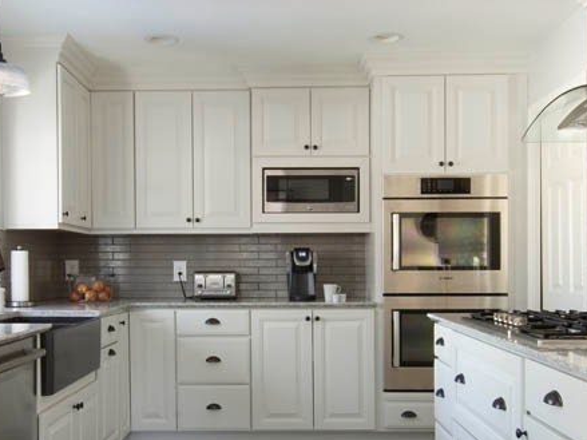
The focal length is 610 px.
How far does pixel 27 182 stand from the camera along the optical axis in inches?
135

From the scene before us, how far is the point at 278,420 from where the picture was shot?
3714 mm

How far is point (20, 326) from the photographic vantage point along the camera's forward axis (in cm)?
238

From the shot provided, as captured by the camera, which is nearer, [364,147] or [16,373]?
[16,373]

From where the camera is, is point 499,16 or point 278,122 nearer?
point 499,16

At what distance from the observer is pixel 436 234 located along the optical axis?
3.86m

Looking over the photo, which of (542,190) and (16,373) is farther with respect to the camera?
(542,190)

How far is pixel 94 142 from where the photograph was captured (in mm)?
4027

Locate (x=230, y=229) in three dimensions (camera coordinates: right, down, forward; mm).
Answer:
(-426, 70, 4042)

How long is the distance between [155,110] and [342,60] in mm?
1270

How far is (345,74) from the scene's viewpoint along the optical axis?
4.10 metres

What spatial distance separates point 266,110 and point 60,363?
87.3 inches

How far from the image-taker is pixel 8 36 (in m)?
3.47

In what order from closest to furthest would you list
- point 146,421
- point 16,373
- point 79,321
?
point 16,373, point 79,321, point 146,421

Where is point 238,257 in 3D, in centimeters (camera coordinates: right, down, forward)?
(-40, 27, 432)

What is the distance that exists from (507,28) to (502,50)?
0.33 metres

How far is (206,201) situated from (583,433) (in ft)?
9.53

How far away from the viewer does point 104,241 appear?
14.1 feet

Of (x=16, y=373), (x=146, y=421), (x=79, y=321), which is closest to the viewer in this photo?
(x=16, y=373)

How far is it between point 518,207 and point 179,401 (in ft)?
8.02

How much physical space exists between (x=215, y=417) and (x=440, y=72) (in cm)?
258

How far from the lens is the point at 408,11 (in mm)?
3290

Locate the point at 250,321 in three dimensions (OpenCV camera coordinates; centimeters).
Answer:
(-27, 64, 376)
